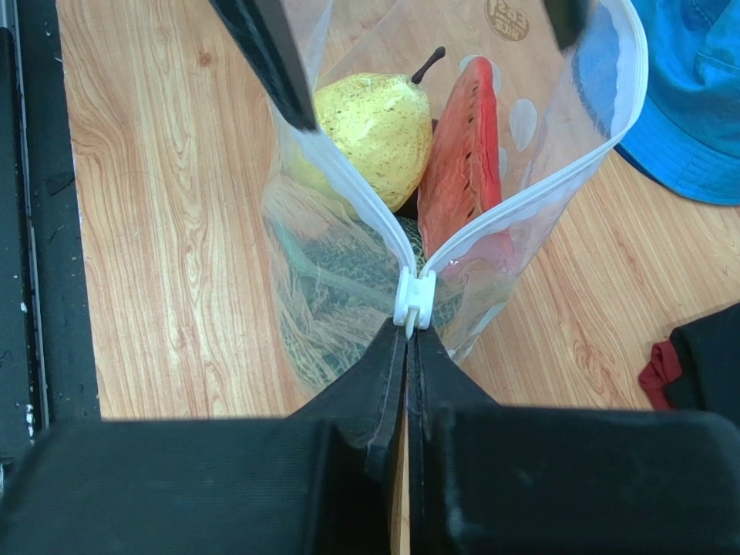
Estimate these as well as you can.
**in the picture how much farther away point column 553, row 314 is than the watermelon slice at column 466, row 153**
177 mm

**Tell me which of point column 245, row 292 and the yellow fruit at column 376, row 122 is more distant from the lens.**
point column 245, row 292

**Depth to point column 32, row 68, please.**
444 mm

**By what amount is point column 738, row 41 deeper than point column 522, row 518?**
352 mm

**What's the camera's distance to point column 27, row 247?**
391 mm

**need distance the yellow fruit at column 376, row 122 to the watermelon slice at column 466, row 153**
45 mm

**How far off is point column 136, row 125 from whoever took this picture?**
430 mm

